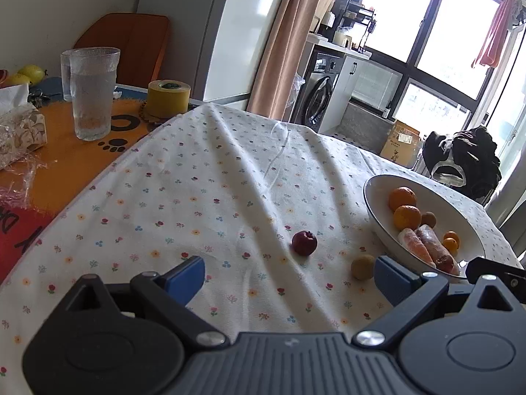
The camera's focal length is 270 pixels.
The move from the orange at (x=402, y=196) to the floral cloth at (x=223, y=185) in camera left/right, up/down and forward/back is 238 mm left, 14 mm up and 51 mm back.
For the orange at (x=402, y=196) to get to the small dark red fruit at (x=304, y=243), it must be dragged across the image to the left.
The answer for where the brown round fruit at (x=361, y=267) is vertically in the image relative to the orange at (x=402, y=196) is down.
